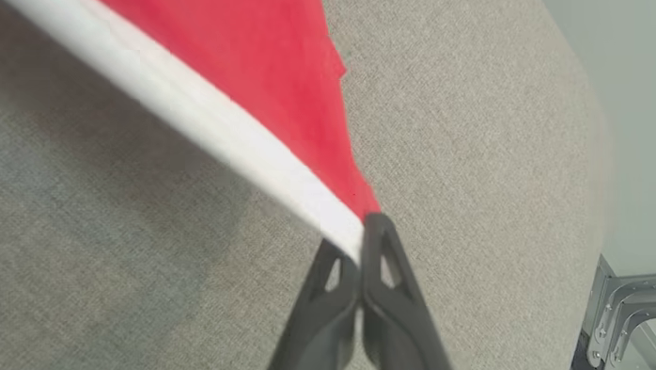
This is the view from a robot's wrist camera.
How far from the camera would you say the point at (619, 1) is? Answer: approximately 61.2cm
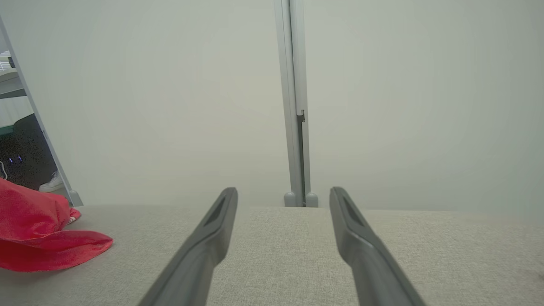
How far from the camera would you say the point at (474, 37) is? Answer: approximately 50.4cm
